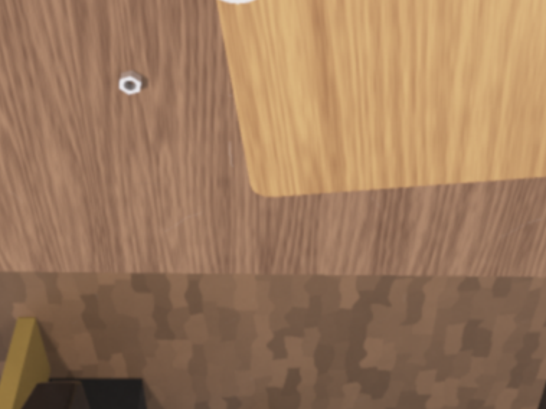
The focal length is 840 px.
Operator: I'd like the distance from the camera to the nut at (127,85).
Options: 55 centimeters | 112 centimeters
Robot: 55 centimeters
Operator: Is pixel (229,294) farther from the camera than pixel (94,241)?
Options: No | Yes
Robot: Yes
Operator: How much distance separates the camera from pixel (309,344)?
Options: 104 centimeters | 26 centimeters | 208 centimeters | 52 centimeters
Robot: 208 centimeters
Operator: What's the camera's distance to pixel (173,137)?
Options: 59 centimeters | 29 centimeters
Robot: 59 centimeters
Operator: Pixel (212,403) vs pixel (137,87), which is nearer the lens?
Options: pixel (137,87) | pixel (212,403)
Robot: pixel (137,87)
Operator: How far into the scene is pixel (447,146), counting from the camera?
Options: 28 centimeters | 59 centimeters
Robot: 59 centimeters
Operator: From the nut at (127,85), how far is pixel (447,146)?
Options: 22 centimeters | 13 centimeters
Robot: 22 centimeters
